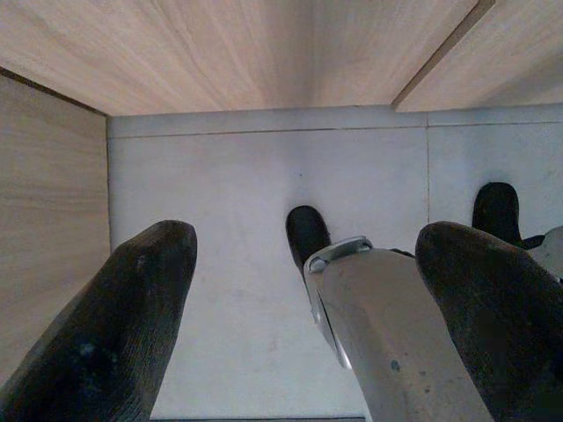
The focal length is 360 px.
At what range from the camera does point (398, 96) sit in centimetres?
55.2

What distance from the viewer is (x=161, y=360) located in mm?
75

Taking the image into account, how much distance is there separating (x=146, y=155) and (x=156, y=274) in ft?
2.056

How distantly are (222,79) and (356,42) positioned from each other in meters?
0.175

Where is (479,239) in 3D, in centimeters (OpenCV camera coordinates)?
(4.5, 0.6, 8.2)

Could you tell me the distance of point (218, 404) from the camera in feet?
2.197

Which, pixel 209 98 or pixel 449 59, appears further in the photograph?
pixel 209 98

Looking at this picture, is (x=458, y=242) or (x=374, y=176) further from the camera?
(x=374, y=176)

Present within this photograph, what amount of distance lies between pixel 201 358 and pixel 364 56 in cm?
57.4

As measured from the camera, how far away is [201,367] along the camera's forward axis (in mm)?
666

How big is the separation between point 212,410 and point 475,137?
27.07 inches

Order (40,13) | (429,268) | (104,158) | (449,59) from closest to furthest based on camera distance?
1. (429,268)
2. (40,13)
3. (449,59)
4. (104,158)

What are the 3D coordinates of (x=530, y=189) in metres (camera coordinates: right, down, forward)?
(0.425, -0.041, 0.615)

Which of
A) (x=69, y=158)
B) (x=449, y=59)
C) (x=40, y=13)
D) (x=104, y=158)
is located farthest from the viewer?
(x=104, y=158)

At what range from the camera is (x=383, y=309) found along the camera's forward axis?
0.571ft

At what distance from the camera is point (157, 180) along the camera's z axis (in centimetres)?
64.8

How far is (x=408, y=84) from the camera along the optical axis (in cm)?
49.0

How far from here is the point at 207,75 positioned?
425 millimetres

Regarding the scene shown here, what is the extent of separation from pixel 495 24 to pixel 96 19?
33.5 centimetres

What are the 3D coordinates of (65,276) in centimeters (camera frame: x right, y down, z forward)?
(-32.0, 9.2, 51.9)

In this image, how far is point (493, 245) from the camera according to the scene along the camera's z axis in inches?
3.06

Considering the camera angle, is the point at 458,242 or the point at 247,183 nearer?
the point at 458,242

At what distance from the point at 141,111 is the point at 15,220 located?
25.1cm
